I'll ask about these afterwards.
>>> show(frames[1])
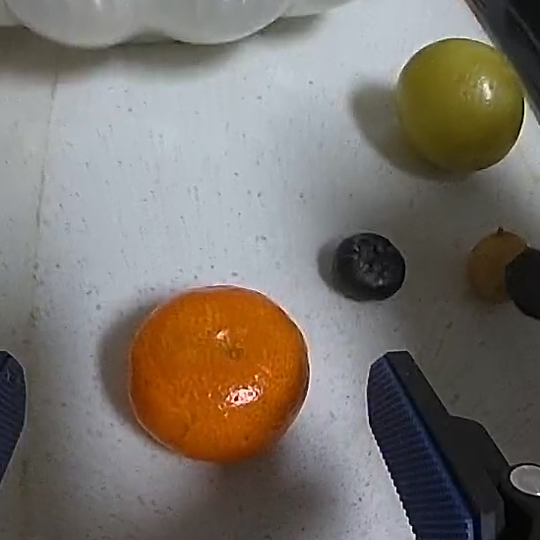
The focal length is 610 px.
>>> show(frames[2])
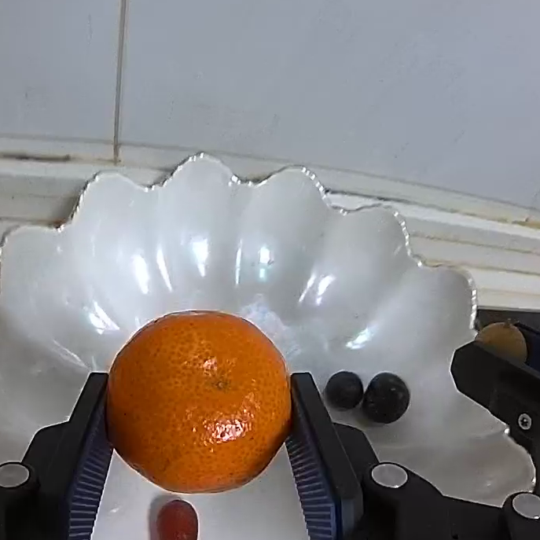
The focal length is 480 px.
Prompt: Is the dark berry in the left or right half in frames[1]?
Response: right

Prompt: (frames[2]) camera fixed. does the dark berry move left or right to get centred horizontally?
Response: left

